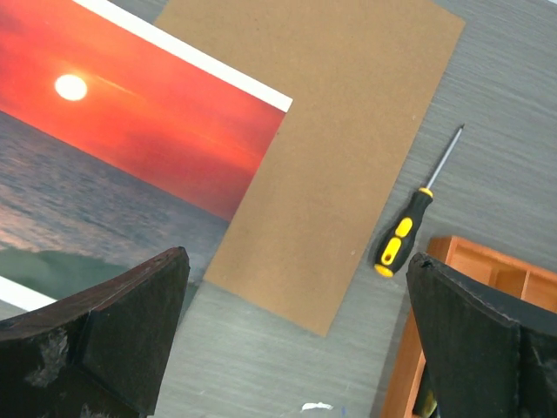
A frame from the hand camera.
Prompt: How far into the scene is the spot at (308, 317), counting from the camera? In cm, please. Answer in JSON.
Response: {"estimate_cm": 37.4}

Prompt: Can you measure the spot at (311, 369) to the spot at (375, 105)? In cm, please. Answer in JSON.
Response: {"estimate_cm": 28.9}

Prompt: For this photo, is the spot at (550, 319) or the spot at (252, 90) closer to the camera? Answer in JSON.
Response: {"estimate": "spot at (550, 319)"}

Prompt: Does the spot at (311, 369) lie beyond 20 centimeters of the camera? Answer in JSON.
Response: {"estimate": true}

